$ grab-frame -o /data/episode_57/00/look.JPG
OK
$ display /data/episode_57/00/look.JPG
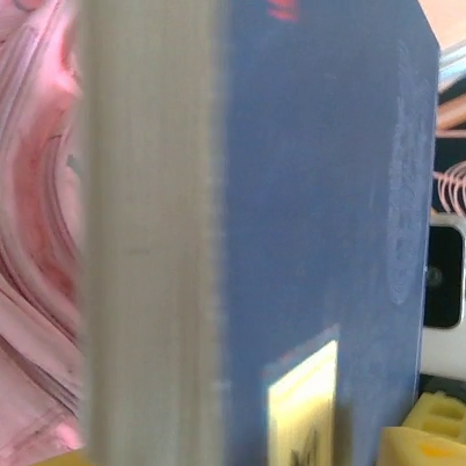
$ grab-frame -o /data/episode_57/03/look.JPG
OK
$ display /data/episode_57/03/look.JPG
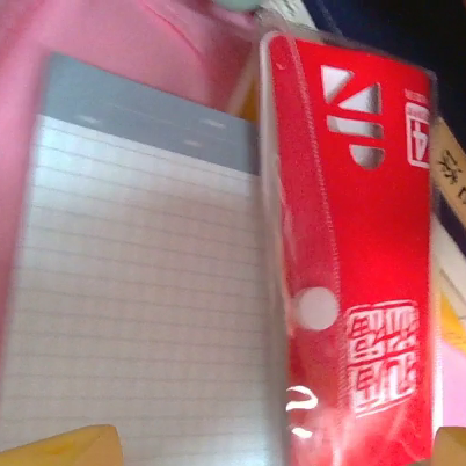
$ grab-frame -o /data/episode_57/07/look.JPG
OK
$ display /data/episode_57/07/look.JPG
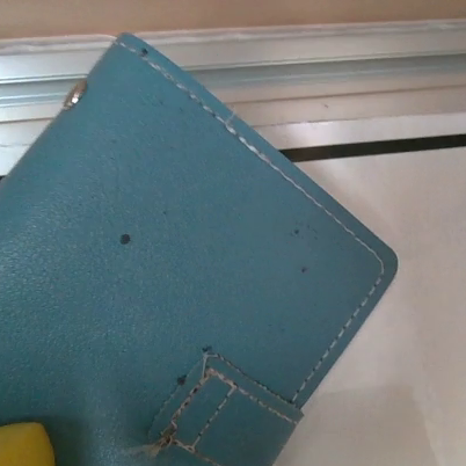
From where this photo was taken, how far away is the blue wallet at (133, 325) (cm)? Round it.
approximately 9 centimeters
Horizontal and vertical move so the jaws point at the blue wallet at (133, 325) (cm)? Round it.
3 centimeters left; 2 centimeters up
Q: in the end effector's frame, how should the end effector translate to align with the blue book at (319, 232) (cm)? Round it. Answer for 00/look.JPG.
1 centimeter right; 5 centimeters up
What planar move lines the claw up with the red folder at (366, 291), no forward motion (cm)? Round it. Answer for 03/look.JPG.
3 centimeters right; 0 centimeters up
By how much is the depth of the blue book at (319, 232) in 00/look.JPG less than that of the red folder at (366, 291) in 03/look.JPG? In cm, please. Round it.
8 centimeters
